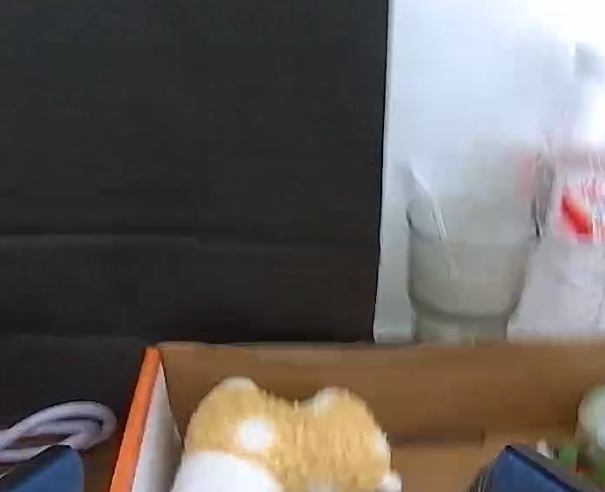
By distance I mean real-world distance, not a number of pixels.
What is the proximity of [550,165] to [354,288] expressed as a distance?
0.510 feet

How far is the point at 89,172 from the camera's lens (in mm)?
312

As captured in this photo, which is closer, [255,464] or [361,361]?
[255,464]

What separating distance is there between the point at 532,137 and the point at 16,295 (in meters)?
0.34

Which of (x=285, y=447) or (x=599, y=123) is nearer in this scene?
(x=285, y=447)

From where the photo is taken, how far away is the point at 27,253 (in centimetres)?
33.1

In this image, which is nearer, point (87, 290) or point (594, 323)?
point (87, 290)

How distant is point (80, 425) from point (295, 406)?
0.13m

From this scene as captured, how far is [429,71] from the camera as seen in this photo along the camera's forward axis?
1.298 ft

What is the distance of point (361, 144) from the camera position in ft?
0.98

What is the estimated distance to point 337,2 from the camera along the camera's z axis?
0.891ft

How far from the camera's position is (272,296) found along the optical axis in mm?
337

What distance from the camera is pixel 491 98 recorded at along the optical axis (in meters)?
0.40

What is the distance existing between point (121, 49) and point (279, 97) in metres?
0.08

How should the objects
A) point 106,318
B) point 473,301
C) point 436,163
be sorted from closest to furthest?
point 106,318, point 473,301, point 436,163

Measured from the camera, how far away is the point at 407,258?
0.44 meters

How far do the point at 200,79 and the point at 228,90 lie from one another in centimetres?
1.4

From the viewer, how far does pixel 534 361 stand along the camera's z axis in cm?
34.5

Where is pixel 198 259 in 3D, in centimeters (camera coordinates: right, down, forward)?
(-5.4, 0.7, 33.1)

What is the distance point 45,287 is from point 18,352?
4.9cm

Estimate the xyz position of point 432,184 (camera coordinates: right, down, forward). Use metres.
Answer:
(0.087, -0.042, 0.429)

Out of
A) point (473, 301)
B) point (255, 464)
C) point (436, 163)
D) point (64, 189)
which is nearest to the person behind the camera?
point (255, 464)

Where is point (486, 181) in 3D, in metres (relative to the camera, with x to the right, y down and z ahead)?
(0.125, -0.044, 0.427)
